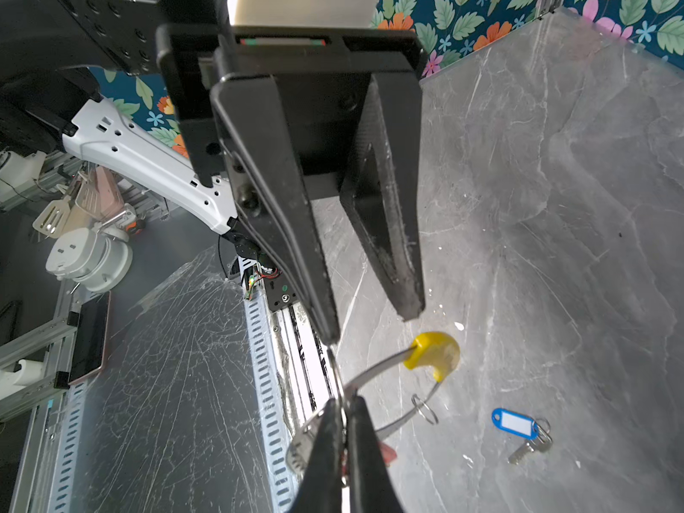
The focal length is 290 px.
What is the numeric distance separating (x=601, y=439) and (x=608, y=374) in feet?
0.22

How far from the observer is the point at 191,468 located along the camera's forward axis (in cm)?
43.2

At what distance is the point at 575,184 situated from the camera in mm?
446

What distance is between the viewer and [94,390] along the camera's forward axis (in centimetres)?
54.2

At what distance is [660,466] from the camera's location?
300 millimetres

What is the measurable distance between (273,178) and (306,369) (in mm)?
406

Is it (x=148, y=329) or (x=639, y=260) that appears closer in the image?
(x=639, y=260)

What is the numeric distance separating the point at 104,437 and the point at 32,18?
1.880ft

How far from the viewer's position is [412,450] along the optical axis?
0.37 m

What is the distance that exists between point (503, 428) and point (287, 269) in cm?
36.9

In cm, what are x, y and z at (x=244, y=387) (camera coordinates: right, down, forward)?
(-15.2, 19.2, 46.0)

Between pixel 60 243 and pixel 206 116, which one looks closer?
pixel 206 116

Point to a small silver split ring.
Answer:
(544,428)

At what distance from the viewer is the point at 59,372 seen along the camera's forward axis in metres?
0.56

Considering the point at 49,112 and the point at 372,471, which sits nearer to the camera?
the point at 372,471

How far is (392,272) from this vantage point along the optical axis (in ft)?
0.34

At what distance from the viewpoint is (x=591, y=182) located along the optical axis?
1.447ft

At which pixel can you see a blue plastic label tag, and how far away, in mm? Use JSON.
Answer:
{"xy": [514, 426], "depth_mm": 346}

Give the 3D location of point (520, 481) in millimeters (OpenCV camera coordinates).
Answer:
(198, 236, 328)
